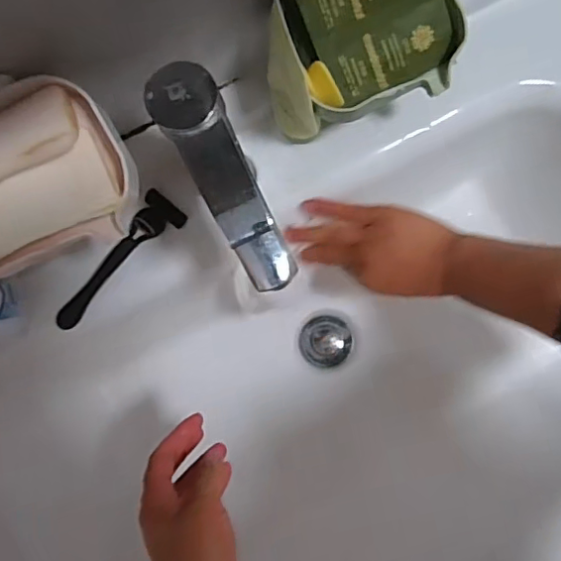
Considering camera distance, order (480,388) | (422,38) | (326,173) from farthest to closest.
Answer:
(326,173) → (480,388) → (422,38)

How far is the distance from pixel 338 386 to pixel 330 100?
13.23 inches

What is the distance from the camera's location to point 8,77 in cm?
35.7

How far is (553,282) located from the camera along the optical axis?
358 mm

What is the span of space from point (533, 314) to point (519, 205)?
0.225 meters

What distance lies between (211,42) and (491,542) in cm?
44.8

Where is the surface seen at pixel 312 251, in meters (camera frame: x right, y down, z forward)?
(0.031, -0.027, 0.511)

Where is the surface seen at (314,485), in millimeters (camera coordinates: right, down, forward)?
(38, 212, 595)

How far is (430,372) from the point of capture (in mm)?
601

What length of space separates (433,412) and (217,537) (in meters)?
0.302

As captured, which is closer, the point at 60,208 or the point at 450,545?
the point at 60,208

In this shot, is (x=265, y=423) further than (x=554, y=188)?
Yes

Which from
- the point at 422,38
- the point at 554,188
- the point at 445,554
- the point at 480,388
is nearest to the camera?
the point at 422,38

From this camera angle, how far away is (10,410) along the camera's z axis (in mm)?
518

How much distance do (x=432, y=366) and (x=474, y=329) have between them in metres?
0.060

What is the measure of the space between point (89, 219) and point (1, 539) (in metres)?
0.330

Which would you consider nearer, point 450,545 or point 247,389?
point 450,545

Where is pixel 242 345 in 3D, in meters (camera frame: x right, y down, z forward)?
(-0.039, 0.069, 0.618)

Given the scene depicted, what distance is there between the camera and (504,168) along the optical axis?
1.835 ft

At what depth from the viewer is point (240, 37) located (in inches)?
16.73

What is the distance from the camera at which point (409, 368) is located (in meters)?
0.608

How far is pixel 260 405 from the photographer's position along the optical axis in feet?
2.017

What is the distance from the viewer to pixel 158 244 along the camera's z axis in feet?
1.635
